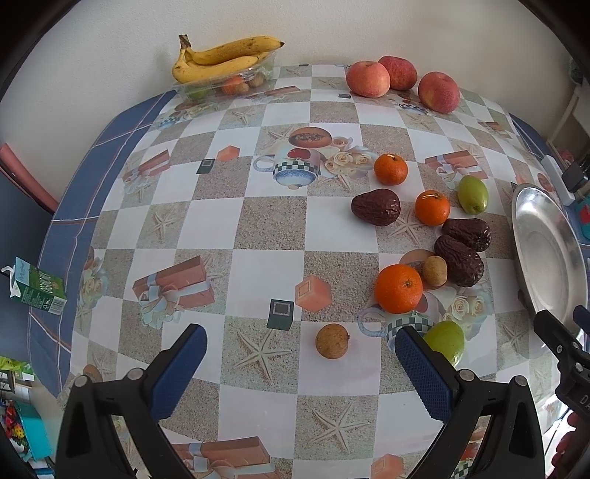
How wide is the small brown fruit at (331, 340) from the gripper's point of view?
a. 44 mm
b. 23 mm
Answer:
b. 23 mm
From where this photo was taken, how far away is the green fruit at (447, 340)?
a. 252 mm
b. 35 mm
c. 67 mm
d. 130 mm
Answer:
d. 130 mm
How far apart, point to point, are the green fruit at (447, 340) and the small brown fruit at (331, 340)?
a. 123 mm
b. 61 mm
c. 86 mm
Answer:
c. 86 mm
